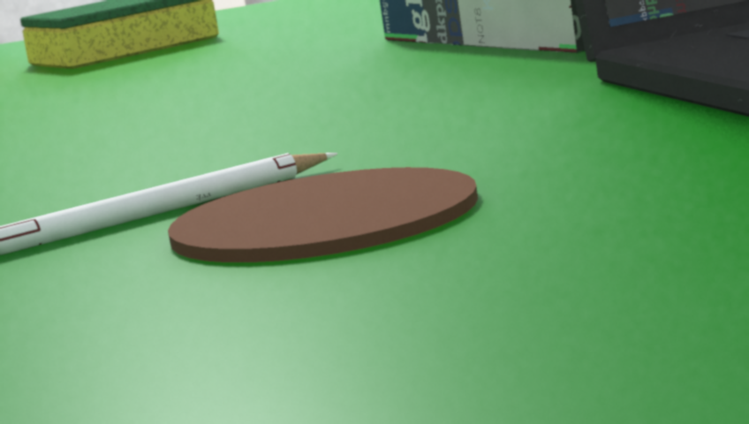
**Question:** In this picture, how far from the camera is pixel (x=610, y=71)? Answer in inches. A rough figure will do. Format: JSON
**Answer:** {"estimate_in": 26}

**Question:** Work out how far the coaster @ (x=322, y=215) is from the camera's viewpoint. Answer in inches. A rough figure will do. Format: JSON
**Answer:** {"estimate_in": 20}

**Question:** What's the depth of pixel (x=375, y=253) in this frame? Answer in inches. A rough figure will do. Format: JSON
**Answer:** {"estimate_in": 18}

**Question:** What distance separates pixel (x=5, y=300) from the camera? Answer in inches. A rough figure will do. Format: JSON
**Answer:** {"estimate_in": 19}

